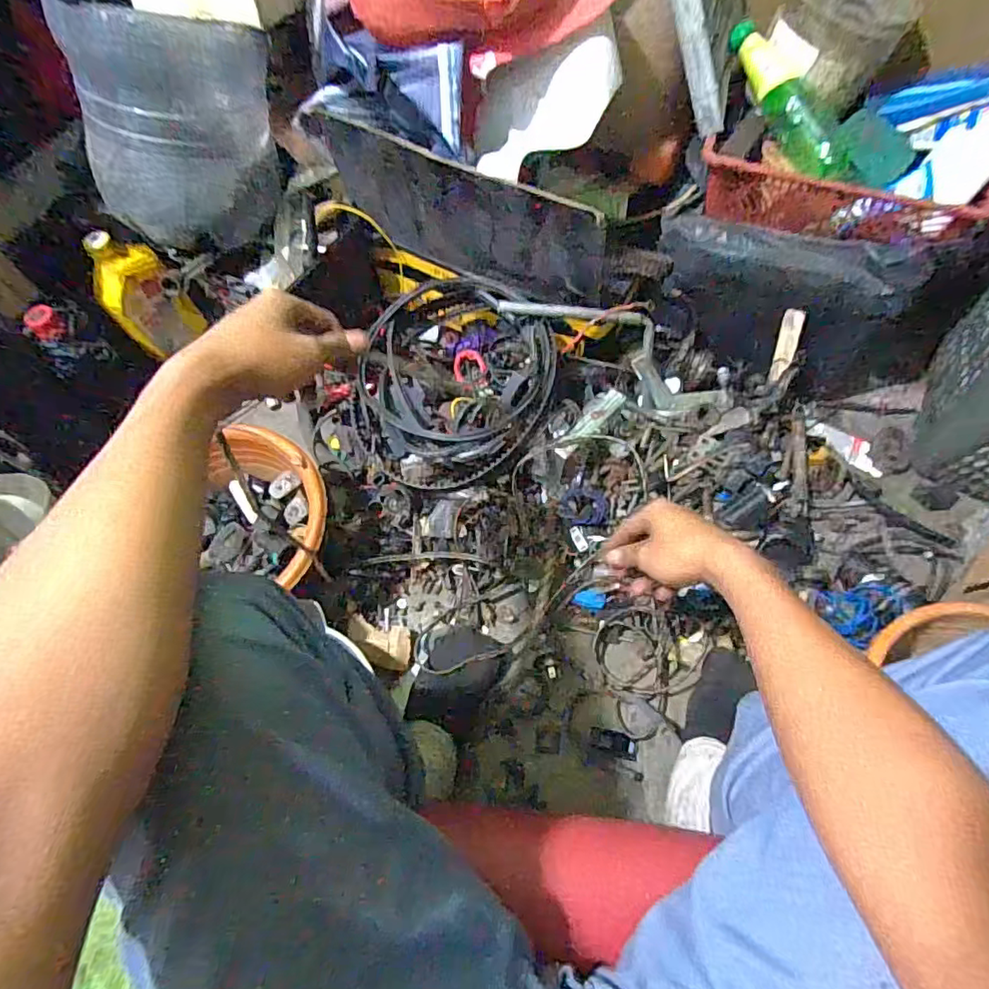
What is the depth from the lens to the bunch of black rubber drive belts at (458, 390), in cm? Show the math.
Edge pixels: (455, 277), (455, 490)
Actual size across the view ≈ 30.3 cm
Apparent size = 490 - 277 = 213 px
Focal length ≈ 560 px
Depth = focal length × actual size / apparent size = 560 × 30.3 / 213 = 79.7 cm
